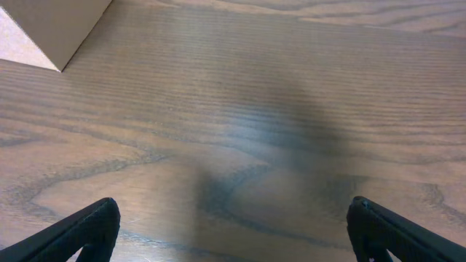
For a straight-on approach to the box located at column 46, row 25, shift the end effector 0.16 m left and 0.07 m up.
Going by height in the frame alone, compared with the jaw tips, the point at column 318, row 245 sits lower.
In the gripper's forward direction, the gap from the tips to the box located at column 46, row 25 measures 0.14 m.
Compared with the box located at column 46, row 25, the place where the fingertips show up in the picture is lower.
